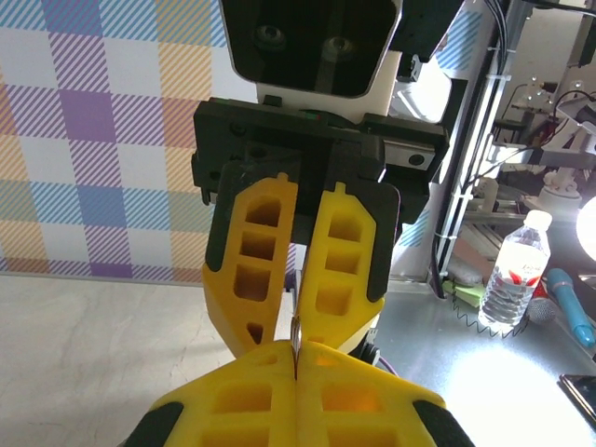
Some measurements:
the depth at the spot at (353,318)? Use a full sentence.

In this image, the depth of the spot at (353,318) is roughly 11.2 centimetres.

What's the z-distance of the spot at (122,422) from the camera? Use a full sentence.

Measured from the camera, the spot at (122,422) is 45.4 centimetres away.

Measure how far the spot at (102,399) and the spot at (414,369) are from each other. Use a full sentence.

The distance separating the spot at (102,399) and the spot at (414,369) is roughly 45.4 centimetres.

